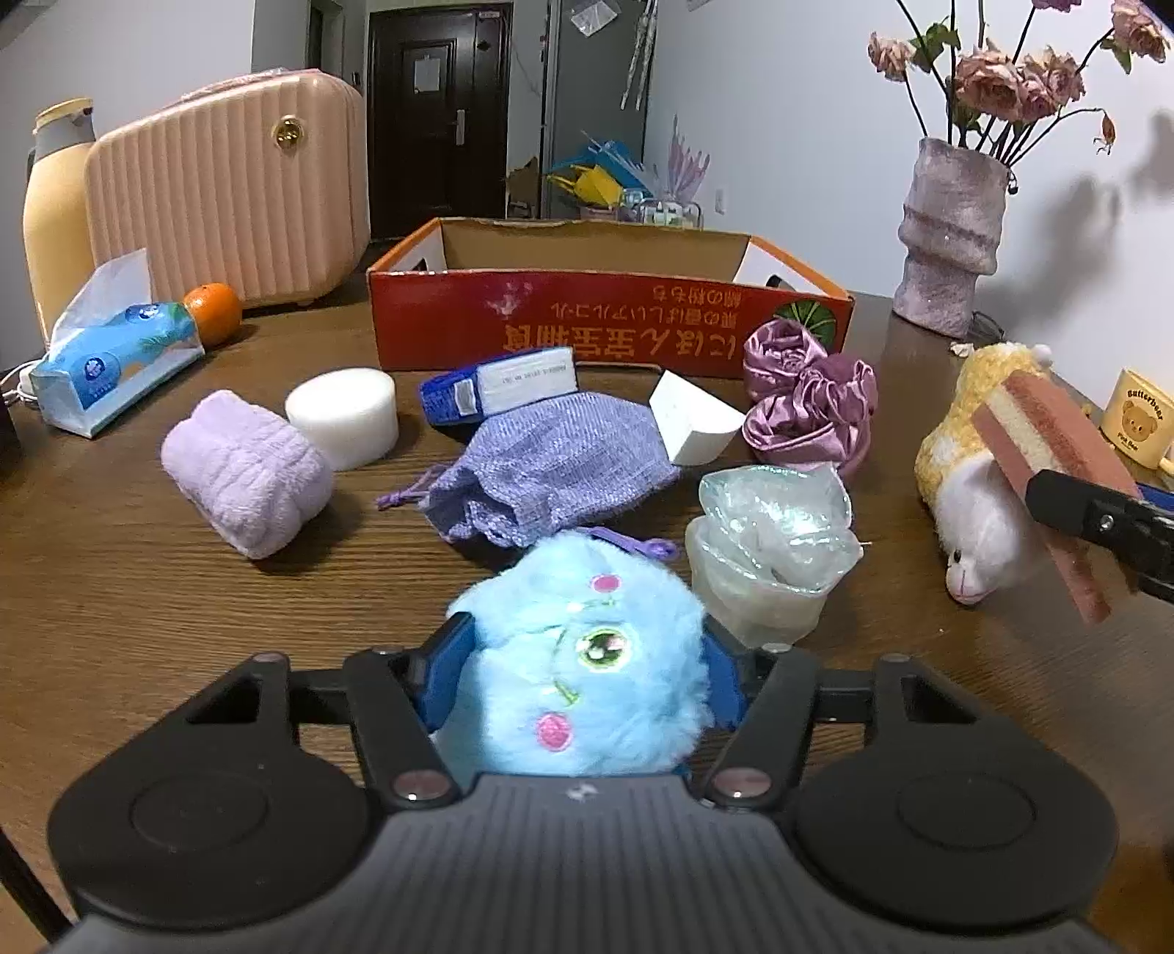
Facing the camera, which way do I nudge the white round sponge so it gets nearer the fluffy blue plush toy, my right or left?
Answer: left
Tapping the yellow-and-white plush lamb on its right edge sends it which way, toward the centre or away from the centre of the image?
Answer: toward the centre
